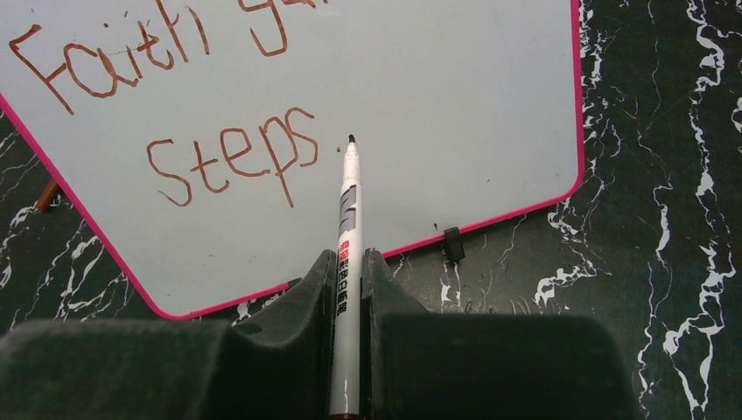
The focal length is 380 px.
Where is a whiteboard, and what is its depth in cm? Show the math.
Location: (186, 105)
Edges: (42, 159), (582, 159)
Span in the image = 582 - 42 = 540 px
Actual span ~ 44.0 cm
Depth = focal length * actual span / span in the image = 380 * 44.0 / 540 = 31.0 cm
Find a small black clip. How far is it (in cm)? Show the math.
Location: (451, 245)
Edges: (450, 228), (456, 262)
Span in the image = sqrt((456 - 450)**2 + (262 - 228)**2) = 35 px
Actual span ~ 3.1 cm
Depth = focal length * actual span / span in the image = 380 * 3.1 / 35 = 33.7 cm
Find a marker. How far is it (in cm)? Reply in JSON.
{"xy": [346, 332], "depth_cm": 11.1}
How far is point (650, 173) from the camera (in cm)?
37.7
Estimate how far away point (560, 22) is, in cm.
28.2
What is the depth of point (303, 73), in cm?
28.0
